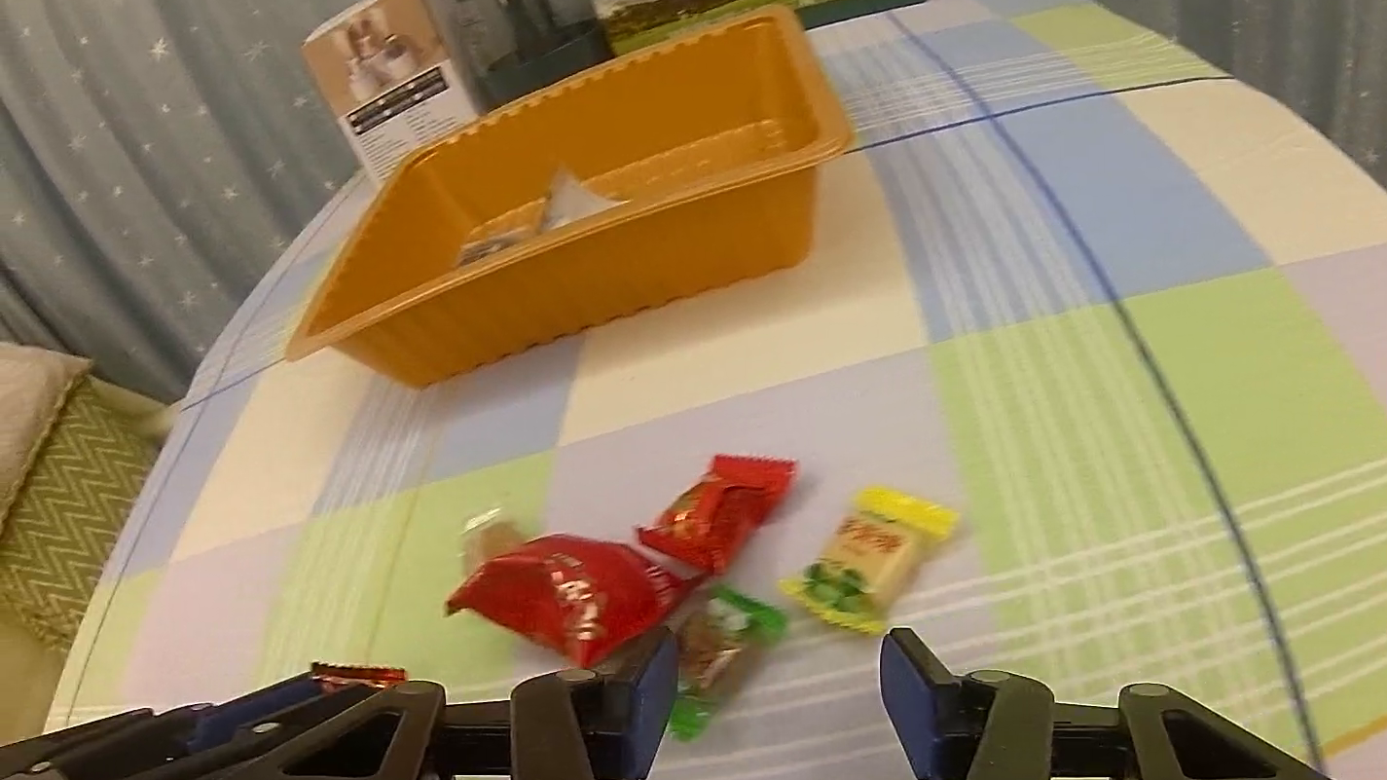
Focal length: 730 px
- Looking at a see-through print of this image from the printed side, is the yellow candy at column 872, row 557 to the left or right of the red packet at column 575, row 586?
- Right
- Suppose the yellow candy at column 872, row 557 is pushed on its left side, camera view. Does it slide toward the red packet at column 575, row 586?
- No
